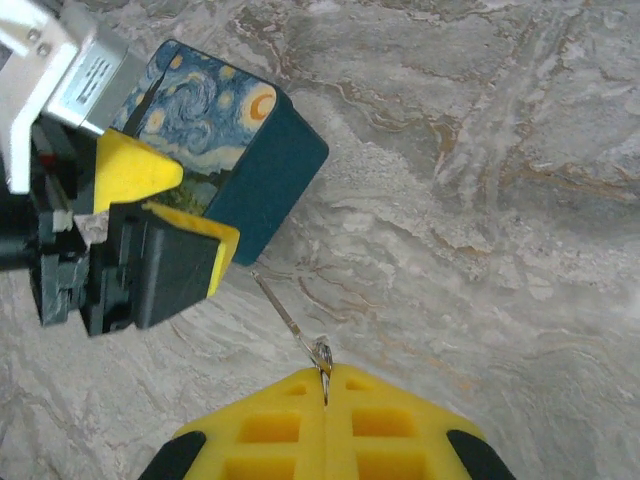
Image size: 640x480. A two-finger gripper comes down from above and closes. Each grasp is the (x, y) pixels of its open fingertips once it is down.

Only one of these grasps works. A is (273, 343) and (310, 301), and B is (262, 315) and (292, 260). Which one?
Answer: A

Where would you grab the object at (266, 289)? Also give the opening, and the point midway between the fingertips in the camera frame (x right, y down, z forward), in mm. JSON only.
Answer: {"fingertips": [[268, 319], [291, 294]], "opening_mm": 26, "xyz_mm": [-31, 50, 295]}

